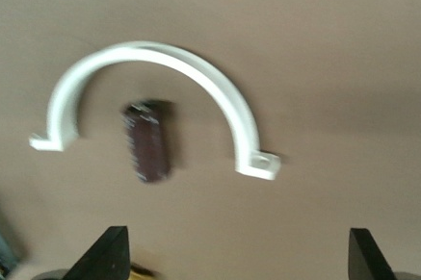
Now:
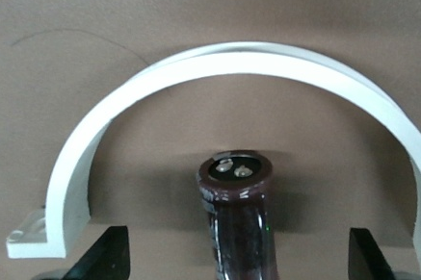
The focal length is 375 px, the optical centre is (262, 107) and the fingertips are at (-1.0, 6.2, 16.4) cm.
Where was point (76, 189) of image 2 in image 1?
[68, 116]
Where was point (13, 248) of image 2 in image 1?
[33, 142]
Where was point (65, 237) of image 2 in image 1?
[61, 139]
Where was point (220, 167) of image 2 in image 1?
[137, 108]
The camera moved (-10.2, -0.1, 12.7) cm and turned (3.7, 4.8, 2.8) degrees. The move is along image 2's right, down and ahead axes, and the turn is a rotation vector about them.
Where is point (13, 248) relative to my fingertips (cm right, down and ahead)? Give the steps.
In image 1: (33, 142)
Lens distortion: small
Corrected for the turn = (33, 142) rotated by (-3.7, -4.8, -2.8) degrees = (-12, 182)
Parallax in y = 182 - 248 = -66 px
Pixels from centre = 182 - 107 = 75 px
Depth = (focal length * move down - pixels from centre * move ahead) / parallax = (375 * (-0.1) - 75 * 12.7) / (-66) = (-37.5 - 952.5) / (-66) = -990 / (-66) = 15.0 cm
Right of the camera ~ -10.1 cm
Down from the camera ~ 5.8 cm
Offset = (right, down, depth) - fingertips = (-10.1, 5.8, 15.0) - (-1.0, 6.2, 16.4) = (-9.1, -0.4, -1.4) cm
Would closing now pinch that exact spot? no
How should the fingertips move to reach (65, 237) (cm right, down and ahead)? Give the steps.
In image 1: (61, 139)
Lens distortion: small
Corrected for the turn = (61, 139) rotated by (-3.7, -4.8, -2.8) degrees = (19, 177)
Parallax in y = 177 - 237 = -60 px
Pixels from centre = 177 - 107 = 70 px
Depth = (focal length * move down - pixels from centre * move ahead) / parallax = (375 * (-0.1) - 70 * 12.7) / (-60) = (-37.5 - 889) / (-60) = -926.5 / (-60) = 15.4 cm
Right of the camera = (x - centre x) * depth / focal length = (65 - 262) * 15.4 / 375 = -8.1 cm
Down from the camera = (y - centre y) * depth / focal length = (237 - 107) * 15.4 / 375 = 5.3 cm
Offset = (right, down, depth) - fingertips = (-8.1, 5.3, 15.4) - (-1.0, 6.2, 16.4) = (-7.1, -0.9, -1.0) cm
Would closing now pinch that exact spot? no
